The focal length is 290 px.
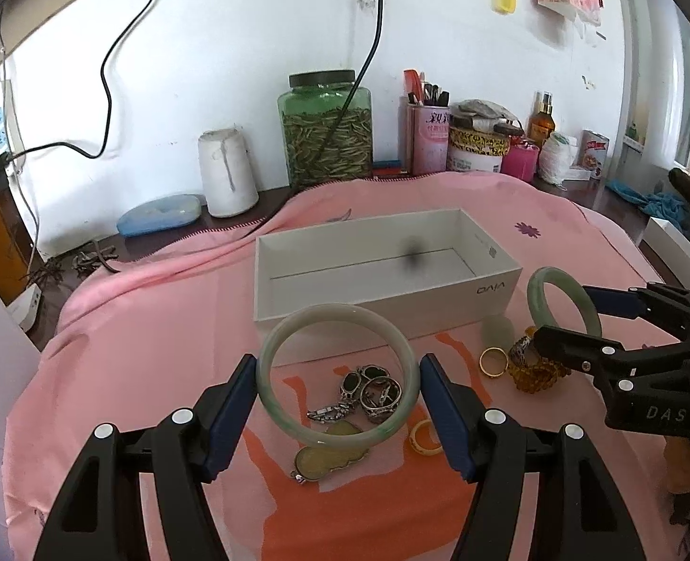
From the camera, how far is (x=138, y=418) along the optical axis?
5.94 inches

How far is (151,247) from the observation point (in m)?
0.34

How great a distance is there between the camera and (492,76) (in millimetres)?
380

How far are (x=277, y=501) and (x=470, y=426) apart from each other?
11.4cm

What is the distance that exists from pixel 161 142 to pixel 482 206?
1.523ft

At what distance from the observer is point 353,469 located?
0.439 ft

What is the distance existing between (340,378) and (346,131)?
284 millimetres

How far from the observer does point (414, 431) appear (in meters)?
0.15

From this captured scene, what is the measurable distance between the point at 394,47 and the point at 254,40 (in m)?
0.20

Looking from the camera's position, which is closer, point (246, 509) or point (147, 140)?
point (246, 509)

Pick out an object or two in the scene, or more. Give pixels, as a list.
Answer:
- pale jade bangle (339, 379)

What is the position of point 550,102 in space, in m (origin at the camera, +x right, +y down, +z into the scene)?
(0.415, -0.359, 0.394)

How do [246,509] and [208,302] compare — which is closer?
[246,509]

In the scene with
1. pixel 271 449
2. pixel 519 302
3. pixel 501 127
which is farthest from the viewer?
pixel 501 127

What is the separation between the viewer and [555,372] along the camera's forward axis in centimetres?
14.9

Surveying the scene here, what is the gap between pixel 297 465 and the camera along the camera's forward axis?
5.30 inches

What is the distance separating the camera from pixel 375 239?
252 millimetres

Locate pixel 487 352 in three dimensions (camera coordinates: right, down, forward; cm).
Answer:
(10.1, 5.1, 18.5)
